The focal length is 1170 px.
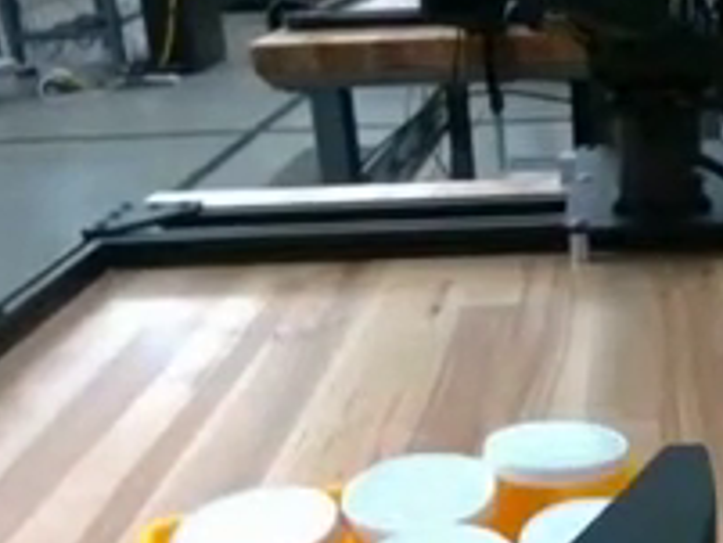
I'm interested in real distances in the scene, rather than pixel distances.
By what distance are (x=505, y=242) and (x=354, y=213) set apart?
123 mm

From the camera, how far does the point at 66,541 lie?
0.51m

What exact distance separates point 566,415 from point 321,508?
0.704 feet

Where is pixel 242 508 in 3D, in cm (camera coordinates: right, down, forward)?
(-3.3, 7.1, 36.6)

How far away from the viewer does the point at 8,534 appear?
524 mm

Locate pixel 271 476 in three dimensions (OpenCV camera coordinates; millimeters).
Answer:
(-37, 90, 535)

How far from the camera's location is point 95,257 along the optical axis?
0.84 meters

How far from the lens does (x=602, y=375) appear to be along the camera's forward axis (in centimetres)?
58.0

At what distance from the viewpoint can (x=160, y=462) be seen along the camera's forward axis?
568 mm

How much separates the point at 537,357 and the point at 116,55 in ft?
15.23

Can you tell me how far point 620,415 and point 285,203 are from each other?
415 mm

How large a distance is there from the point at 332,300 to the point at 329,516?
0.39m

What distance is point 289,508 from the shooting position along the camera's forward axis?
0.36 m

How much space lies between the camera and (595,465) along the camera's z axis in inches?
13.92

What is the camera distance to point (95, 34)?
204.55 inches

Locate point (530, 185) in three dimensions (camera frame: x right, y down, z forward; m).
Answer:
(0.127, -0.065, 0.873)

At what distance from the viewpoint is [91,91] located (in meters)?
5.24
